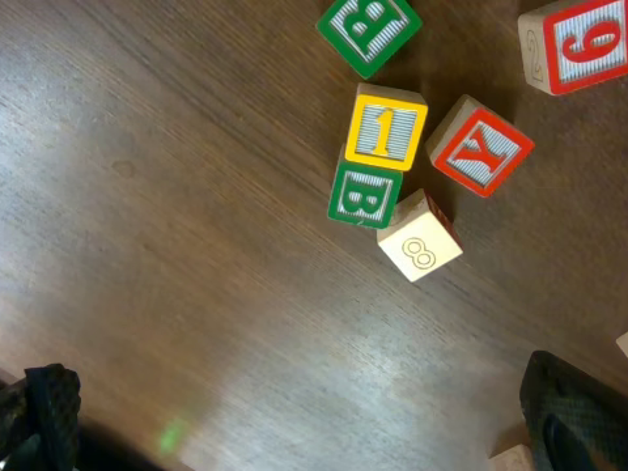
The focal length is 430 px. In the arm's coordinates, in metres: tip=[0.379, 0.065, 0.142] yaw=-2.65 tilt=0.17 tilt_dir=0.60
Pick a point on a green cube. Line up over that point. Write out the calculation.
Green cube: pixel (366, 185)
Going straight down, the gripper lands at: (327, 191)
Offset right in the picture ≈ 0.018 m
Offset up in the picture ≈ 0.005 m
Picture right, in the arm's axes = (cos(yaw), sin(yaw)) = (cos(-2.65), sin(-2.65)) = (-0.882, -0.472)
Picture up, in the arm's axes = (-sin(yaw), cos(yaw)) = (0.472, -0.882)
Move = offset right · picture right + offset up · picture up = 0.018 · (-0.882, -0.472) + 0.005 · (0.472, -0.882) = (-0.014, -0.013) m
Target = tip + move = (0.379, 0.065) + (-0.014, -0.013) = (0.365, 0.052) m
Length of the move = √((-0.014)² + (-0.013)²) = 0.019 m
Lined up before moving (within 0.02 m)? 0.019 < 0.02, so yes
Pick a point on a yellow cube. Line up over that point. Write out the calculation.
Yellow cube: pixel (389, 110)
Going straight down, the gripper lands at: (327, 191)
Offset right in the picture ≈ 0.023 m
Offset up in the picture ≈ 0.040 m
Picture right, in the arm's axes = (cos(yaw), sin(yaw)) = (cos(-2.65), sin(-2.65)) = (-0.882, -0.472)
Picture up, in the arm's axes = (-sin(yaw), cos(yaw)) = (0.472, -0.882)
Move = offset right · picture right + offset up · picture up = 0.023 · (-0.882, -0.472) + 0.040 · (0.472, -0.882) = (-0.001, -0.046) m
Target = tip + move = (0.379, 0.065) + (-0.001, -0.046) = (0.378, 0.019) m
Length of the move = √((-0.001)² + (-0.046)²) = 0.046 m
Lined up before moving (within 0.02 m)? 0.046 ≥ 0.02, so no
